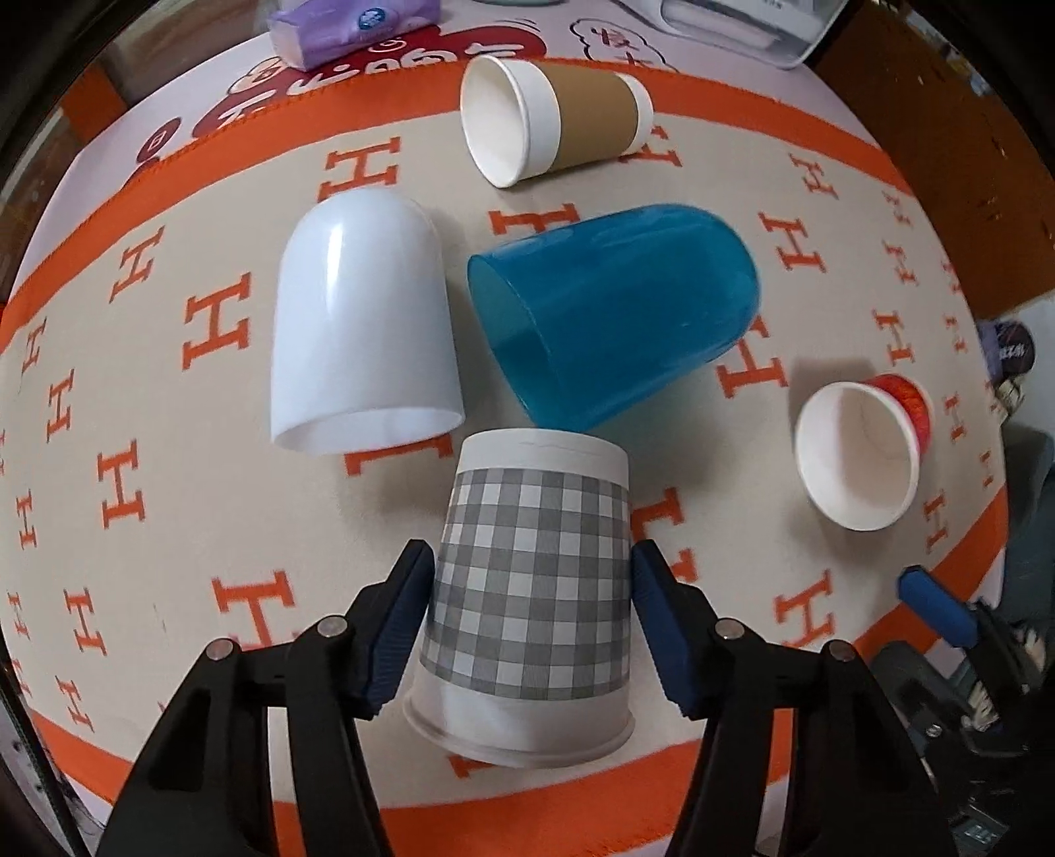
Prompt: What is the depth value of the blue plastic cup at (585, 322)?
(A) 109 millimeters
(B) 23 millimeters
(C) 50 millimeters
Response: (A)

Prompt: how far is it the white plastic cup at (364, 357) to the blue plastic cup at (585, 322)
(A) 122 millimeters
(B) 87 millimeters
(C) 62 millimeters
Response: (C)

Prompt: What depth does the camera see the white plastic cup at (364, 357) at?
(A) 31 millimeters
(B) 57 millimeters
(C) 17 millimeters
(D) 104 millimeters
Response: (D)

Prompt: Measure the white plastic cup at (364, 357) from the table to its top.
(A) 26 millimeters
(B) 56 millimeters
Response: (B)

